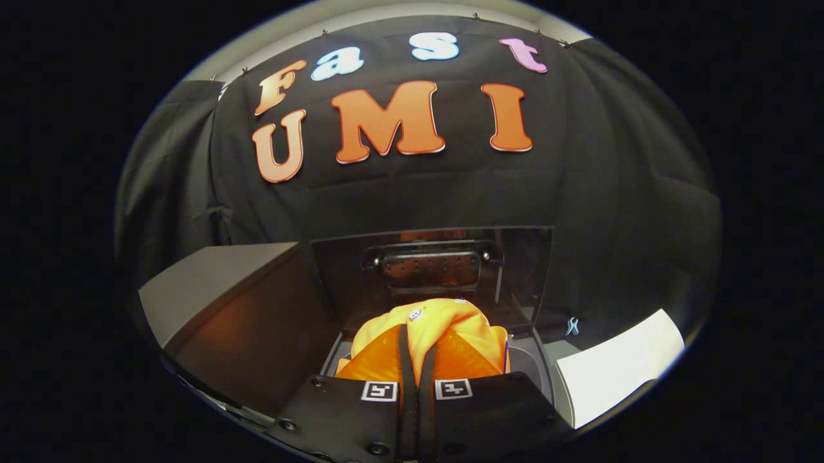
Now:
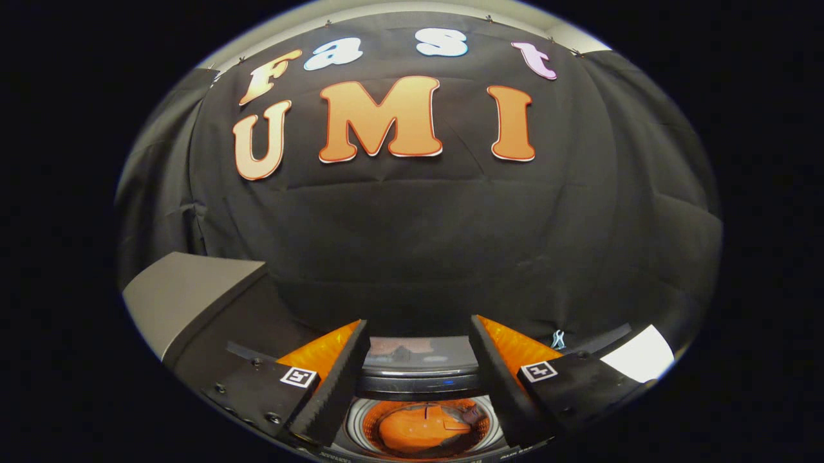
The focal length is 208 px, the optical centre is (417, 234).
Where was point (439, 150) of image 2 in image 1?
[442, 146]
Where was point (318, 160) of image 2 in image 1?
[335, 161]
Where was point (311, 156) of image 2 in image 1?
[329, 158]
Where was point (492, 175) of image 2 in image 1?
[494, 166]
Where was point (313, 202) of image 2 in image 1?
[333, 199]
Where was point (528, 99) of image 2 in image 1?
[521, 93]
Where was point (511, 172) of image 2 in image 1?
[511, 162]
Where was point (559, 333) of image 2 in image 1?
[573, 320]
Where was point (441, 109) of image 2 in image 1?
[440, 110]
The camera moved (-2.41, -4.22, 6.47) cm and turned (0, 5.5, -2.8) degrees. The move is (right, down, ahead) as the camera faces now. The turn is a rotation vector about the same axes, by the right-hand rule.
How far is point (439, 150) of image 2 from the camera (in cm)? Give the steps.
Match in image 1: (442, 146)
Lens distortion: too large to triangulate
Depth by eye ≈ 55.3 cm
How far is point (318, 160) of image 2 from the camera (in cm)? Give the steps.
Match in image 1: (335, 161)
Lens distortion: too large to triangulate
Depth by eye ≈ 54.9 cm
